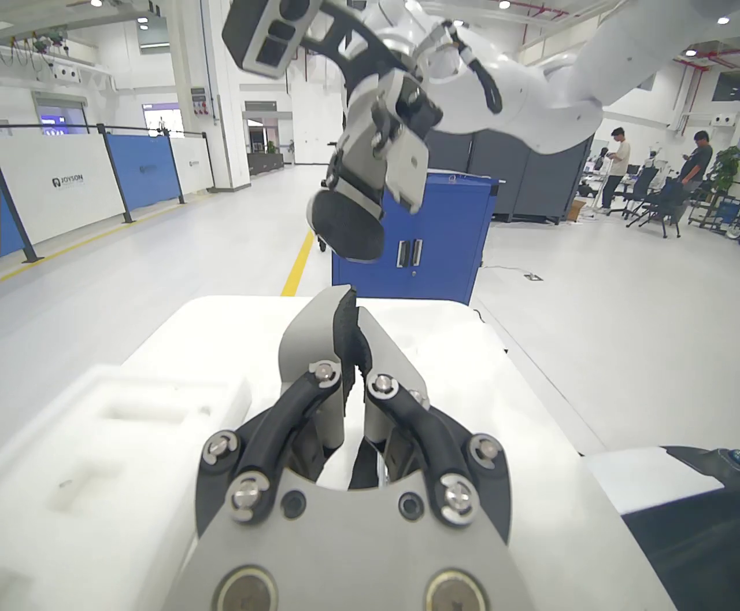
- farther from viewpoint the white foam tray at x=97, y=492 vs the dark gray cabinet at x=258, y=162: the dark gray cabinet
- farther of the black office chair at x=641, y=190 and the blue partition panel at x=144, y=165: the black office chair
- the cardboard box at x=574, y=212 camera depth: 429 cm
